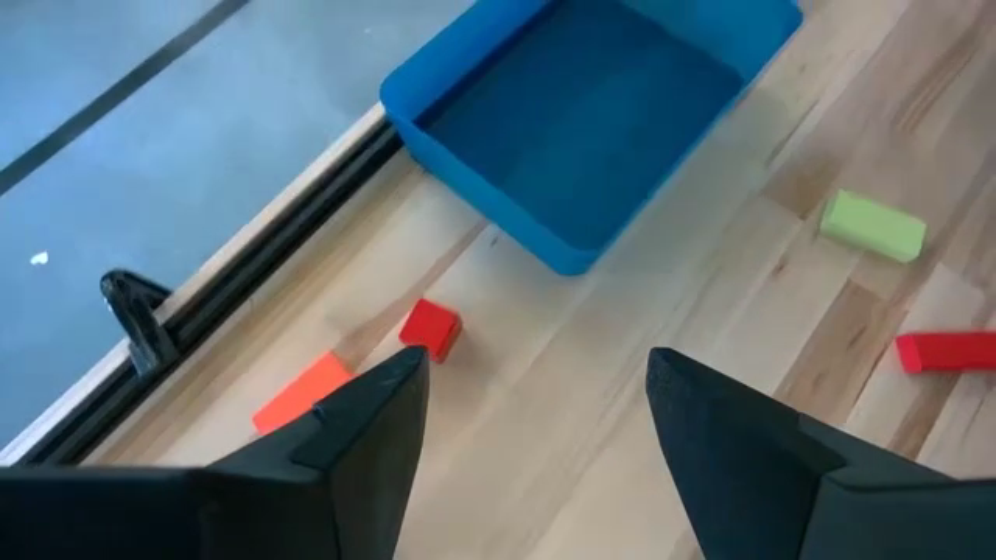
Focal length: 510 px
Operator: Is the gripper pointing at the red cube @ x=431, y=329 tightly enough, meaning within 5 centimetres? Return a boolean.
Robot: False
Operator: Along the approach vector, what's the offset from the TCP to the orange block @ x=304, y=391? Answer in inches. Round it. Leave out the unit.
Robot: 6
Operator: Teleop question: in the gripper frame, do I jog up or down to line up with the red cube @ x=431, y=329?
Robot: down
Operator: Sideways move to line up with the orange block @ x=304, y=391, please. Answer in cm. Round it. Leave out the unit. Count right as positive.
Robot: -13
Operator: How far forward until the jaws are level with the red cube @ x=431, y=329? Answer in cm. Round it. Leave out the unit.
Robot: 19
